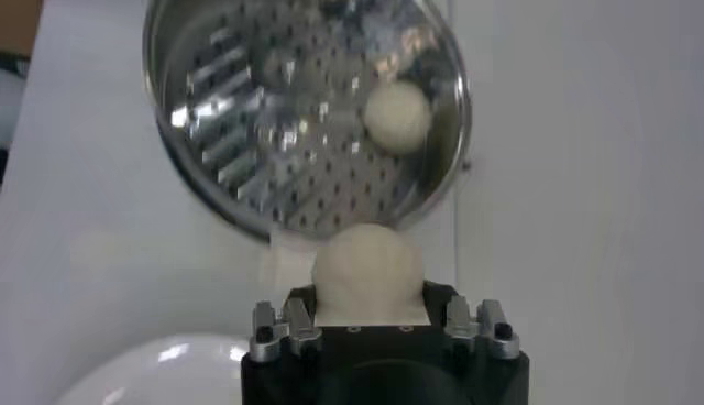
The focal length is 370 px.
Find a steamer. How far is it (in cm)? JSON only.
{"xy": [243, 122], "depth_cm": 34.9}
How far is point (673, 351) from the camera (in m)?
0.672
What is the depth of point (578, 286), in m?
0.618
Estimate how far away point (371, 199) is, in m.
0.384
